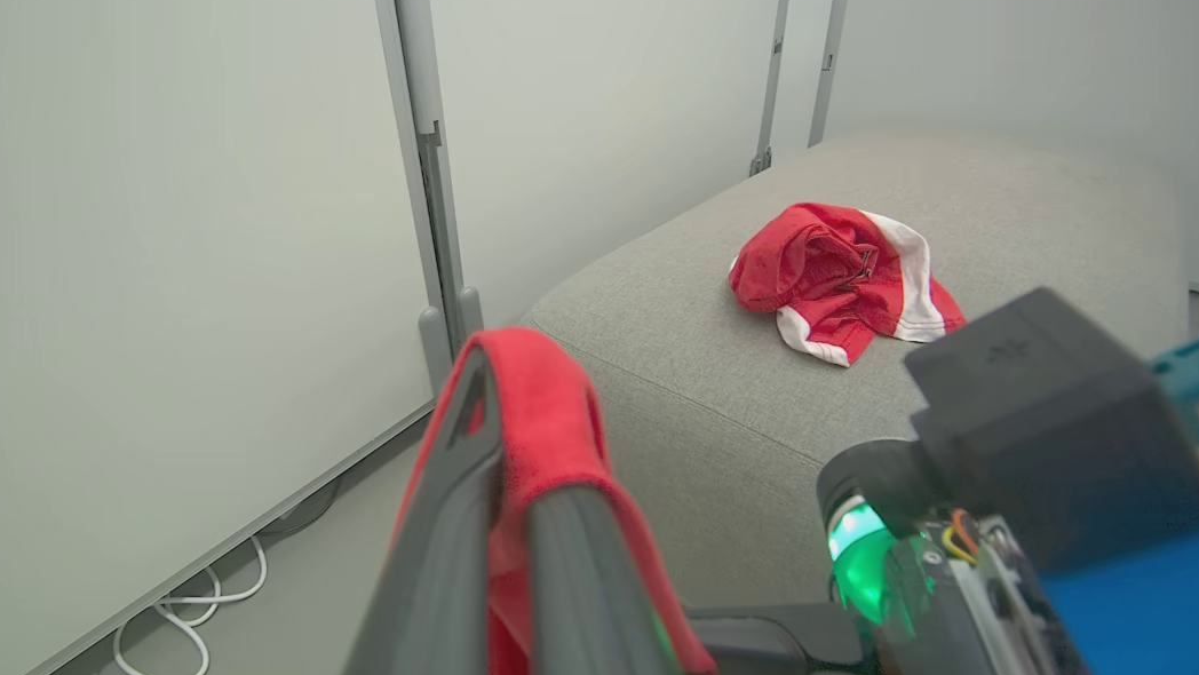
Q1. Estimate the cloth at (833, 267)'s real width, not how big it looks in the image. No need to be exact. Don't use digits.
A1. fifteen centimetres

Q2. Please tell me whether the fabric at (1037, 217) or the cloth at (833, 267) is farther from the camera.
A2. the fabric

